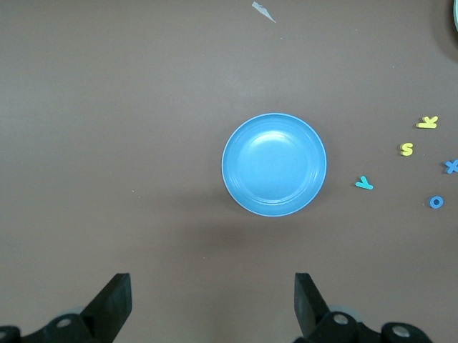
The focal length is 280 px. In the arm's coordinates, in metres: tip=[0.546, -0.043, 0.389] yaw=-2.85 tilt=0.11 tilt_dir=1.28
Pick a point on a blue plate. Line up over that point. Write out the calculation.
Blue plate: at (274, 164)
Where the gripper would land: (237, 171)
Gap right in the picture: about 0.071 m
Gap up in the picture: about 0.012 m
Picture right, in the arm's axes = (cos(yaw), sin(yaw)) = (cos(-2.85), sin(-2.85)) = (-0.958, -0.287)
Picture up, in the arm's axes = (-sin(yaw), cos(yaw)) = (0.287, -0.958)
Move = gap right * picture right + gap up * picture up = 0.071 * (-0.958, -0.287) + 0.012 * (0.287, -0.958) = (-0.065, -0.032) m
Target = tip + move = (0.546, -0.043) + (-0.065, -0.032) = (0.481, -0.075) m
Length of the move = sqrt((-0.065)^2 + (-0.032)^2) = 0.072 m
Lined up before the move (within 0.02 m)? 0.072 >= 0.02, so no
